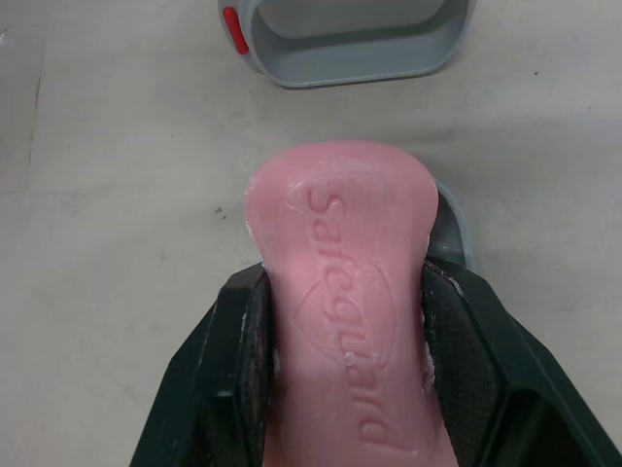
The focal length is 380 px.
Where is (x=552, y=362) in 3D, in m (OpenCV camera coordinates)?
(0.040, 0.021, 0.063)

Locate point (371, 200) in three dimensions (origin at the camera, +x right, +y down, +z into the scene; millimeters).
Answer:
(13, -7, 83)

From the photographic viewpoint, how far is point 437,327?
8.2 centimetres

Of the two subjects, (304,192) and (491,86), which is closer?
(304,192)

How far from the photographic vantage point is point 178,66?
138 millimetres

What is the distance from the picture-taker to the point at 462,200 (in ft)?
0.35

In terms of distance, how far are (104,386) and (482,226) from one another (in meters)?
0.12

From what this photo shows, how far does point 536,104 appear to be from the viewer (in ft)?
0.38

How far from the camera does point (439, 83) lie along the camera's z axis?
0.12 m

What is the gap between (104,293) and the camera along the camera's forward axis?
0.12m

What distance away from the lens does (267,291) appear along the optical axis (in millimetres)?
88

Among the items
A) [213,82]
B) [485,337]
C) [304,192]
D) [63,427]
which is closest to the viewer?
[485,337]

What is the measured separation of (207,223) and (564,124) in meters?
0.11

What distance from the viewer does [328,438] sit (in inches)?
2.93

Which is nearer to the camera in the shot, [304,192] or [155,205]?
[304,192]

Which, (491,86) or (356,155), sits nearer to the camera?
(356,155)

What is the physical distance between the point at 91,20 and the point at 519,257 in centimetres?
17.7

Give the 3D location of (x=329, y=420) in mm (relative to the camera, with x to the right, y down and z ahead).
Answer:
(4, 37, 75)

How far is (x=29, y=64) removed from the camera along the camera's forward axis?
0.15 metres

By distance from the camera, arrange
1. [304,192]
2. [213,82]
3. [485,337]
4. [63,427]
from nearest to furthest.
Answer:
[485,337] → [304,192] → [63,427] → [213,82]

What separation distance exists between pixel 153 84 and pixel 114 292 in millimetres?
75

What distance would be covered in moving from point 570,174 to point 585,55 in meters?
0.04

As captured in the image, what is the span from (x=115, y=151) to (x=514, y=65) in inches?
5.34
